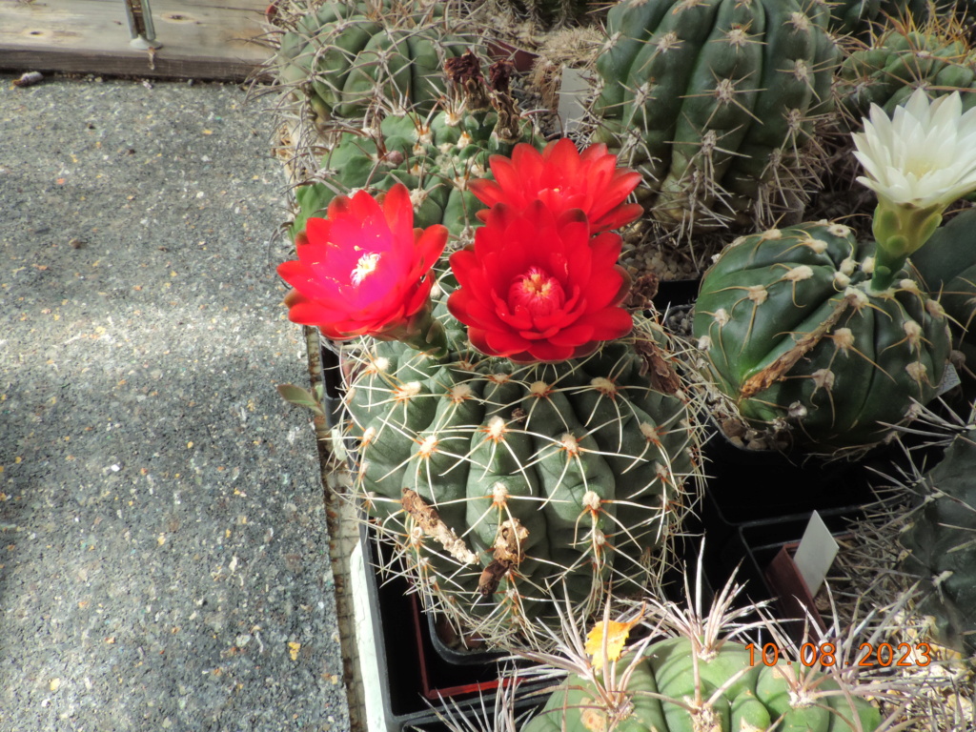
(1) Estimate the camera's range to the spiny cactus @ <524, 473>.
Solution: 29.1 centimetres
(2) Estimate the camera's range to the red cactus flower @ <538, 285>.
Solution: 25.8 centimetres
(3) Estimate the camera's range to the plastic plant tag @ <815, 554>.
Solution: 35.0 centimetres
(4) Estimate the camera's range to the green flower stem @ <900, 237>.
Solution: 31.7 centimetres
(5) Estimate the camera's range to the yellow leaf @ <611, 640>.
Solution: 28.4 centimetres
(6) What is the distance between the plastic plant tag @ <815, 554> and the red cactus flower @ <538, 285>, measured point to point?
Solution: 16.7 centimetres
